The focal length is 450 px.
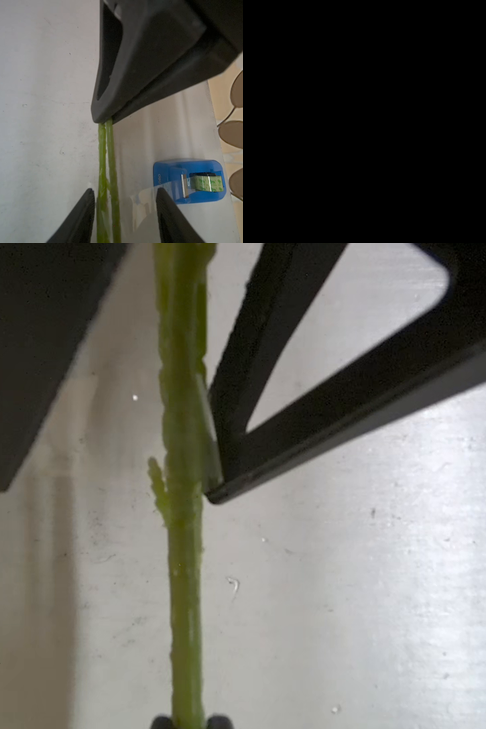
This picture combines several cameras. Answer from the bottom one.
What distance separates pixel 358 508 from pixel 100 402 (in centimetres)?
9.6

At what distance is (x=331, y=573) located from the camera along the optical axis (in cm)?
16.0

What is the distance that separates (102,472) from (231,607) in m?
0.06

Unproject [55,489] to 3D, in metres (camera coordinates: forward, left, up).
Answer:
(0.150, 0.065, -0.001)

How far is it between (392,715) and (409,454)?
0.08 metres

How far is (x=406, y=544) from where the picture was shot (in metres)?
0.16

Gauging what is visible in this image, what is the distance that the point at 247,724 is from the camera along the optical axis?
0.15 metres

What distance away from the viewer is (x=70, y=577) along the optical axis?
5.86 inches

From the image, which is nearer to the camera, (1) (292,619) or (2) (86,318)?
(2) (86,318)

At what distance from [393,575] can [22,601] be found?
12.8 cm

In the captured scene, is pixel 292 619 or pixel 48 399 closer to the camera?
pixel 48 399

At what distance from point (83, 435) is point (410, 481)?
4.53 inches

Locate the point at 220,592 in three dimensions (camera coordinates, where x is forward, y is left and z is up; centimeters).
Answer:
(15.4, 0.9, -3.4)

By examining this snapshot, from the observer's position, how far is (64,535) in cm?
14.9

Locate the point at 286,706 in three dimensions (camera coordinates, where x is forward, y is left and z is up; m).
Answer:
(0.155, -0.014, -0.071)

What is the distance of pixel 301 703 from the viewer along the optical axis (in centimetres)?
15.6

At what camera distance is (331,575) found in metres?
0.16

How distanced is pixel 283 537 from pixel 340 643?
0.04 metres

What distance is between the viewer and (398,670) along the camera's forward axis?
0.528ft

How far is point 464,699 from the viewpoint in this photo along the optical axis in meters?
0.16
